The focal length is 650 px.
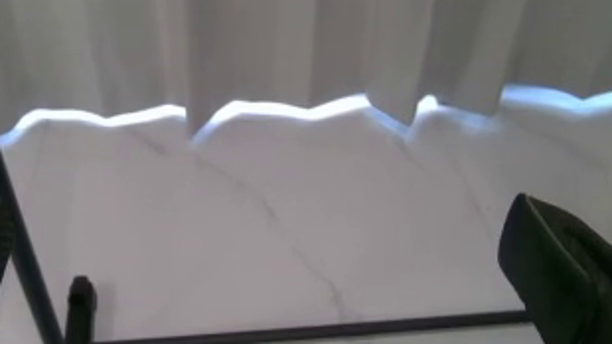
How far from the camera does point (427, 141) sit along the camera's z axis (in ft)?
4.40

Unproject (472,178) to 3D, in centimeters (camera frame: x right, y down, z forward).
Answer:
(30.4, 1.6, 125.2)

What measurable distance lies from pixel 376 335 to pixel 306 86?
58.2 centimetres

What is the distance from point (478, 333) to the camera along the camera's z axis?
959 millimetres

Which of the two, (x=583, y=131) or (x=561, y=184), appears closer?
(x=561, y=184)

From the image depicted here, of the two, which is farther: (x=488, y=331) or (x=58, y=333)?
(x=488, y=331)

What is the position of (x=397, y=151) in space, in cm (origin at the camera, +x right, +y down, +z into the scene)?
(17.4, -3.8, 130.5)

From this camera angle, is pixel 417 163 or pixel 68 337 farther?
pixel 417 163

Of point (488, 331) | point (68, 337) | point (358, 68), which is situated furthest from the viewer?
point (358, 68)

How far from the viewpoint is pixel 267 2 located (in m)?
1.23

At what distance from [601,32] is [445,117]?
1.053 feet

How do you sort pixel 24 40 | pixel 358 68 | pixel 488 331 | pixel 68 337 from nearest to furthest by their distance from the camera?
pixel 68 337 < pixel 488 331 < pixel 24 40 < pixel 358 68

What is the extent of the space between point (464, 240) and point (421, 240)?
72 millimetres

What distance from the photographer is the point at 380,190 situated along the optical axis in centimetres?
120.7

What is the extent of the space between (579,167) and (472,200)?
246mm

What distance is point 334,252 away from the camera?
1.07 meters

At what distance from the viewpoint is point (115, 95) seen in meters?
1.29

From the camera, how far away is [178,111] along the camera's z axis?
52.11 inches

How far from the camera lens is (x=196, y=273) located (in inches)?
39.85

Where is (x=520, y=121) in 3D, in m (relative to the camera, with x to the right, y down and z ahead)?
(0.434, -0.100, 1.418)

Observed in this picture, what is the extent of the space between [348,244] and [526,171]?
0.41m

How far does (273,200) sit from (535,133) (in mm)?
574

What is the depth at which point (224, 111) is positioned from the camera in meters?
1.34
